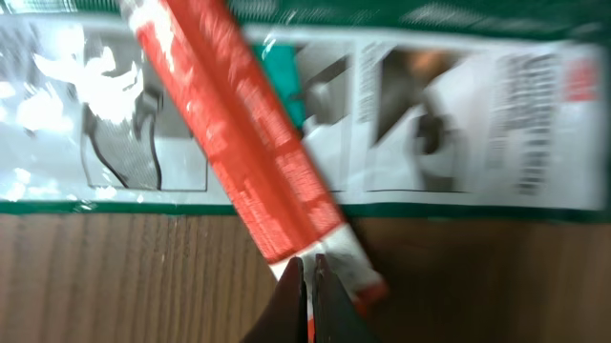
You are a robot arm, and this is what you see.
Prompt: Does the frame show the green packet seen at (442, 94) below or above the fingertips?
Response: above

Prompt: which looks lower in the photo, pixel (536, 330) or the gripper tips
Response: pixel (536, 330)

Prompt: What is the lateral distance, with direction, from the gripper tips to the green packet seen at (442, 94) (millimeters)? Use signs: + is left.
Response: -48

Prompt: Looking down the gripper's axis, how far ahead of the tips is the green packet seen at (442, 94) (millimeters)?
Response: 37

